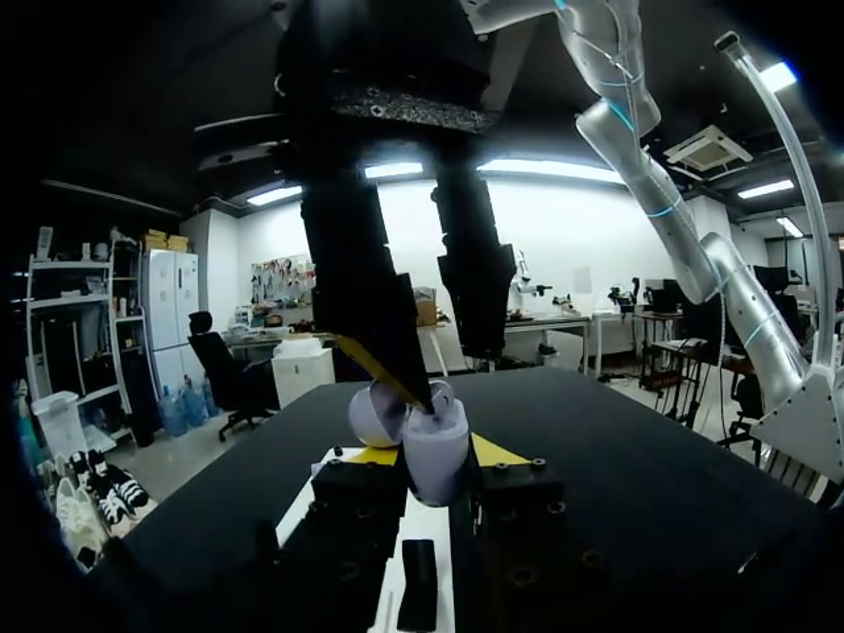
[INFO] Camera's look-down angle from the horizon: 3°
